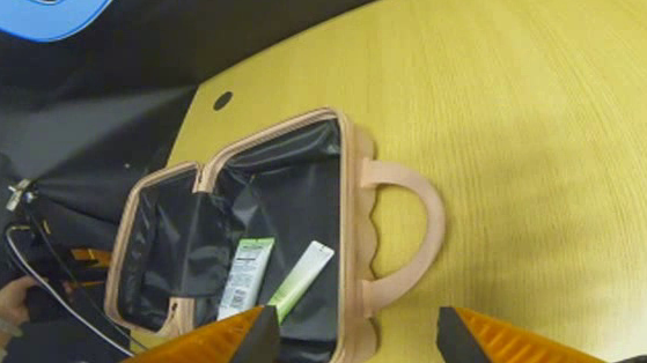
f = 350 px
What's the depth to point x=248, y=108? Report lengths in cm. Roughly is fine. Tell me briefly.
60cm.
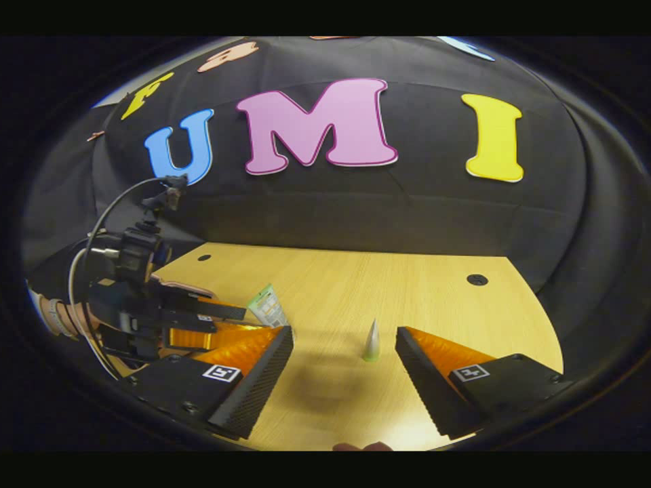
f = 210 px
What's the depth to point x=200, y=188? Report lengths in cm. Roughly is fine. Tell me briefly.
60cm.
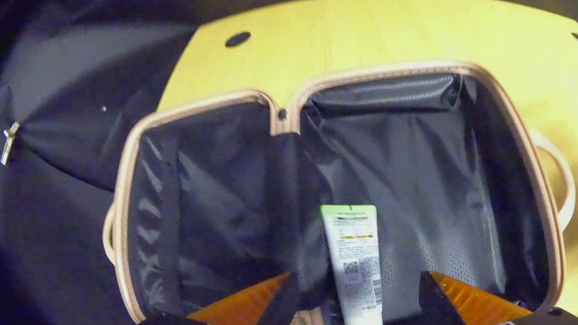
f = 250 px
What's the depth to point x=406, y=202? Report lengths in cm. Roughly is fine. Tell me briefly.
21cm.
